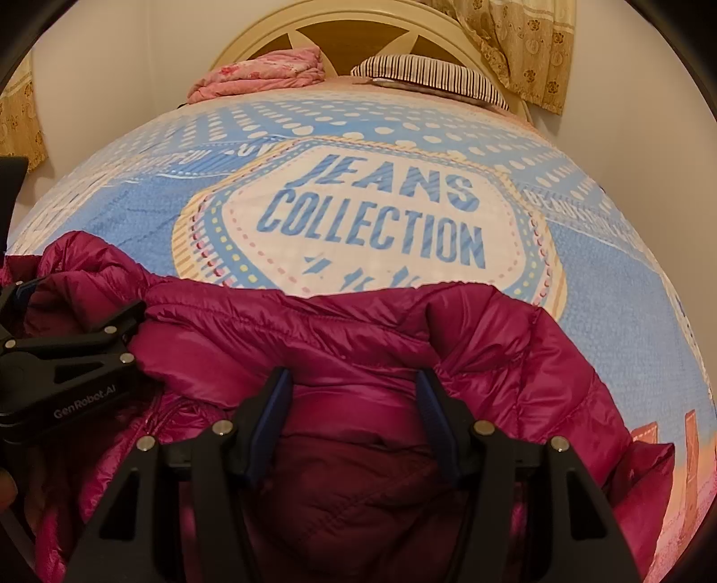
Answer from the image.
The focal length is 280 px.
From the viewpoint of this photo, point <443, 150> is 32 cm away.
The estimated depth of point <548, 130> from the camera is 98 cm.
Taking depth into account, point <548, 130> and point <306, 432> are 176 cm apart.
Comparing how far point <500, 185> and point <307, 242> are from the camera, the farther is point <500, 185>.
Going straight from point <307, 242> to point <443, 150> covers 27 cm.
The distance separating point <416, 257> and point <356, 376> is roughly 10 cm.
